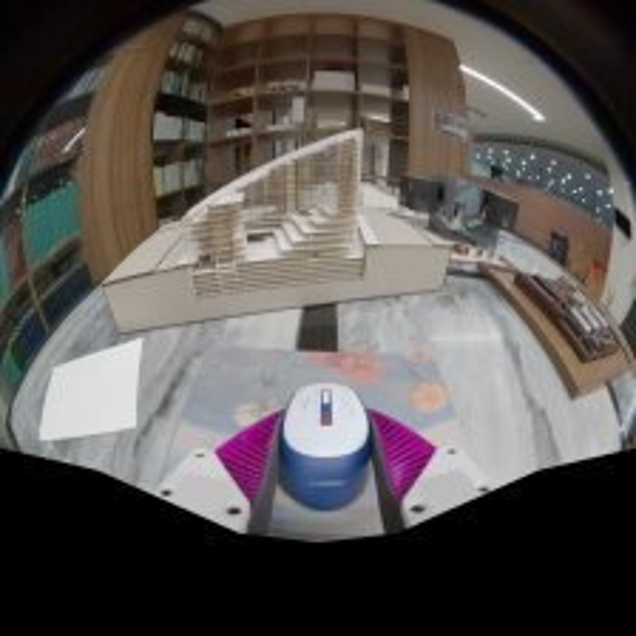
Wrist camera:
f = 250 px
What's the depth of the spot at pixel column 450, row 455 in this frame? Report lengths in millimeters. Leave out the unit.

85

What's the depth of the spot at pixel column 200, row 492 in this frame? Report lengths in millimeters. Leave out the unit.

65

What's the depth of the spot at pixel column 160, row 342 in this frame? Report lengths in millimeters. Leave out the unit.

278

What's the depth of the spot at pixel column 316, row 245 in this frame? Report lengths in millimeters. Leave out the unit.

314

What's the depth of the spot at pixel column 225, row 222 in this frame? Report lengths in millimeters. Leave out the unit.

259

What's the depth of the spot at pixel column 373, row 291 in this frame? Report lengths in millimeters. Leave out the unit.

370

